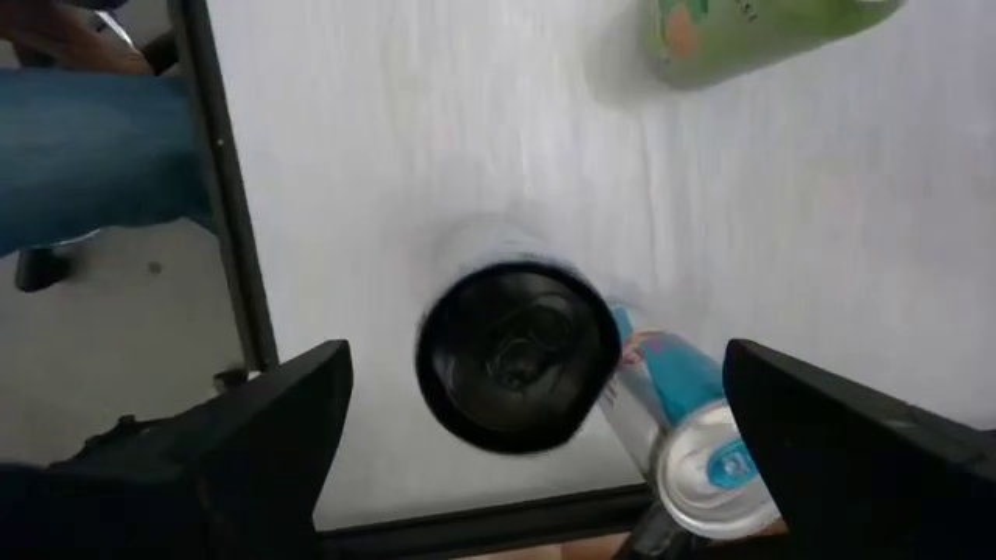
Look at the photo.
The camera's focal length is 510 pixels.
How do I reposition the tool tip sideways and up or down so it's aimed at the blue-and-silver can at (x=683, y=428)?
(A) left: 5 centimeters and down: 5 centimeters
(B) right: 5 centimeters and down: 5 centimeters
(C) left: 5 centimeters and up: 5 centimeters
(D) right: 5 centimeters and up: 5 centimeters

(B)

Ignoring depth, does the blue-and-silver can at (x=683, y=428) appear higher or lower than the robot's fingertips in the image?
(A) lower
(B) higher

(A)

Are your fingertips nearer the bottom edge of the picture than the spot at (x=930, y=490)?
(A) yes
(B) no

(B)

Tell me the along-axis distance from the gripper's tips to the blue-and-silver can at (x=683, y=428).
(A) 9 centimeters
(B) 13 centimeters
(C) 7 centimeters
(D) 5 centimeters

(D)

